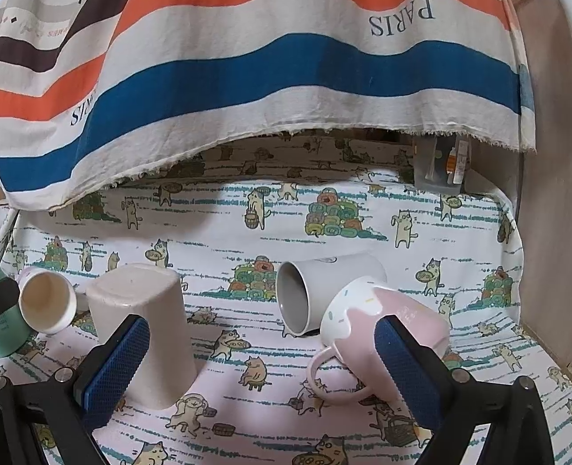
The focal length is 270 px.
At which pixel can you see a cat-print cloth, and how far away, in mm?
(263, 435), 157 mm

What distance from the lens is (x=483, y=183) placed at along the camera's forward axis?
0.356 metres

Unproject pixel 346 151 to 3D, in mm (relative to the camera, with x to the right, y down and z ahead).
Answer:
(112, -148, 475)

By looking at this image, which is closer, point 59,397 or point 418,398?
point 59,397

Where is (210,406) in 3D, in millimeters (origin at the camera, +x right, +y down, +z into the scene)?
(-58, 140, 181)

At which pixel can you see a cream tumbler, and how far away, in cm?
(163, 341), 16.7 cm

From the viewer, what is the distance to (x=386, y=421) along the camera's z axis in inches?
6.55

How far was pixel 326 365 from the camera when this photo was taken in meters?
0.237

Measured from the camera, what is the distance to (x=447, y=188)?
12.71 inches

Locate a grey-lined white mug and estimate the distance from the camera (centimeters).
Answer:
[325, 293], 25.9 centimeters

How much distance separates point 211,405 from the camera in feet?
0.597

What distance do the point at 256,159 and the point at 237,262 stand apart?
20.1 centimetres

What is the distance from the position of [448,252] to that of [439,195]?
79mm

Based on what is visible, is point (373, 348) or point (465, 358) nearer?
point (373, 348)

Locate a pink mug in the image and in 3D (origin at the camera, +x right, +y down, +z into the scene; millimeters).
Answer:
(360, 344), at (59, 85, 192)

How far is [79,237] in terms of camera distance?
0.377 metres

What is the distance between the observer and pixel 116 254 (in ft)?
1.239

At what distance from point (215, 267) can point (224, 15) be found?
34.3 cm

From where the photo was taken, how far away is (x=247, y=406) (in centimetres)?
18.6

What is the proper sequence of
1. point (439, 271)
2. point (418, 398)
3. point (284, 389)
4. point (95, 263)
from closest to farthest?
point (418, 398) → point (284, 389) → point (439, 271) → point (95, 263)
